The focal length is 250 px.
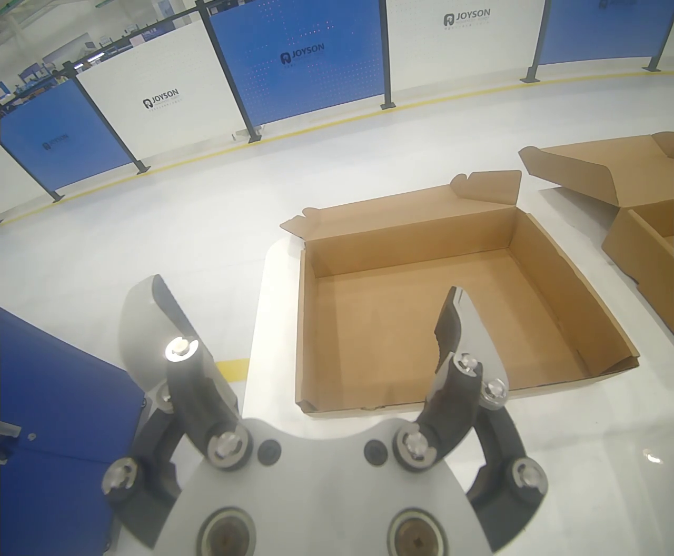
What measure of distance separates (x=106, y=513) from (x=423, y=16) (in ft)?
12.810

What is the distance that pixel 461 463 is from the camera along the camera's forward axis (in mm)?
233

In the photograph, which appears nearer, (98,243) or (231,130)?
(98,243)

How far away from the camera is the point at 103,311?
1.617 metres

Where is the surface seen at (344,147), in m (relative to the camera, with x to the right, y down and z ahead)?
(0.161, -1.210, 2.320)

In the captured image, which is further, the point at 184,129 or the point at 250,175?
the point at 184,129

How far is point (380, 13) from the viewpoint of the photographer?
207.6cm

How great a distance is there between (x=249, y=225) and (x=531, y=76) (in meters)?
3.406

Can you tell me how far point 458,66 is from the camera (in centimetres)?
243.9

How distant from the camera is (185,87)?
245.9cm

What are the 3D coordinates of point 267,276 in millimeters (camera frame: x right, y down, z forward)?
(-104, -1, 445)

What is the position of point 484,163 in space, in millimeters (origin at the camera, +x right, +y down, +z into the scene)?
(1099, -792, 1707)

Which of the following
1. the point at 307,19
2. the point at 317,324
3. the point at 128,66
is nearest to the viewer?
the point at 317,324

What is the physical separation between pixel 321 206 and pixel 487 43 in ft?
8.043

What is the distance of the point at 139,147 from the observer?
9.544 ft

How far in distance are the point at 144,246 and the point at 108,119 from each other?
1.874m

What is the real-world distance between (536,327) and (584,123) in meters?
2.673

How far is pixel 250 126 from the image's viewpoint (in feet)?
9.338

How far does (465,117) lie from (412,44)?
89.5cm

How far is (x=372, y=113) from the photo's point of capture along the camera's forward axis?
2.723 meters

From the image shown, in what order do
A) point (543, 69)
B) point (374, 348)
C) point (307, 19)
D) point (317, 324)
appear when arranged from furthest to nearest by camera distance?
point (543, 69) > point (307, 19) > point (317, 324) > point (374, 348)

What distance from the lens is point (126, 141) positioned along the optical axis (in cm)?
283.1

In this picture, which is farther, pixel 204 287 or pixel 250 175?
pixel 250 175
